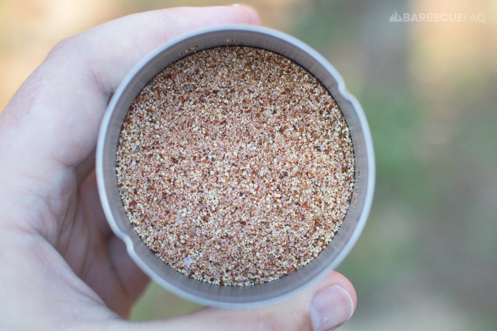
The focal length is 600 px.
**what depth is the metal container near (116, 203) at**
18.7cm

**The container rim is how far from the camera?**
17.2cm

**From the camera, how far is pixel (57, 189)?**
19.5cm

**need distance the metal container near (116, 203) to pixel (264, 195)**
4.7cm

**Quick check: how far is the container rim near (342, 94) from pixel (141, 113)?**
6.5cm

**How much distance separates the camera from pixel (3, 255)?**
17.9cm

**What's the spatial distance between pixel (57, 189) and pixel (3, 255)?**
2.7cm

